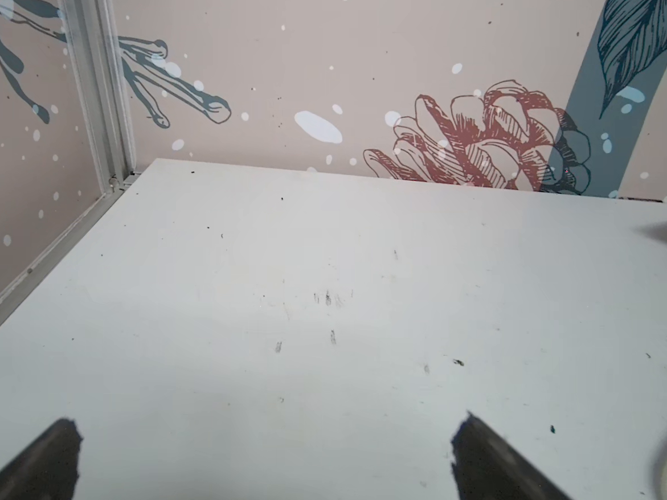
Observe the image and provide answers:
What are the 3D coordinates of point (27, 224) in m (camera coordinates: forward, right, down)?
(0.350, -0.319, -0.024)

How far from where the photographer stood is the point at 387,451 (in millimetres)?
229

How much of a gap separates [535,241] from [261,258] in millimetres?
268

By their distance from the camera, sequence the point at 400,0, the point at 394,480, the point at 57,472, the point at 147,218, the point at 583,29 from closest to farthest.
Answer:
the point at 57,472, the point at 394,480, the point at 147,218, the point at 400,0, the point at 583,29

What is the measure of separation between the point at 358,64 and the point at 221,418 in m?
0.380

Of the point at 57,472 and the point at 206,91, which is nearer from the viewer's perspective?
the point at 57,472

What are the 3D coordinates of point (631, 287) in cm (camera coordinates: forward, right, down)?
(37.4, 24.1, 2.6)

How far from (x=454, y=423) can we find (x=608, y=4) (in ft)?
1.409

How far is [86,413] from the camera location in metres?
0.212

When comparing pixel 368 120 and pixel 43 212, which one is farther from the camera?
pixel 368 120

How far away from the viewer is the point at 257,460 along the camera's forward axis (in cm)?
21.2

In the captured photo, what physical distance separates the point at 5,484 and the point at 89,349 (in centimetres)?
20.8

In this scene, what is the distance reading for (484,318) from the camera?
32.1 centimetres

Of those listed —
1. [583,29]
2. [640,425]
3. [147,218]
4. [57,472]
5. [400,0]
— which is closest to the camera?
[57,472]

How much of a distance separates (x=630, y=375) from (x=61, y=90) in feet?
1.822

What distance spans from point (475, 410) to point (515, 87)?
0.359 meters

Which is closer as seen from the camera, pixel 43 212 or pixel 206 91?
pixel 43 212

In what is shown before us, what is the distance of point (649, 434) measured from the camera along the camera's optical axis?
0.265m

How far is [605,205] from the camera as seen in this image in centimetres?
49.0

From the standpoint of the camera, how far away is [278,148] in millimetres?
493

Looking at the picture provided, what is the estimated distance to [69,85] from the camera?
0.385 meters

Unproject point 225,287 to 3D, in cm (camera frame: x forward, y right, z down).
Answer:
(30.8, -9.0, 2.8)

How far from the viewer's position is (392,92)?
1.523 feet
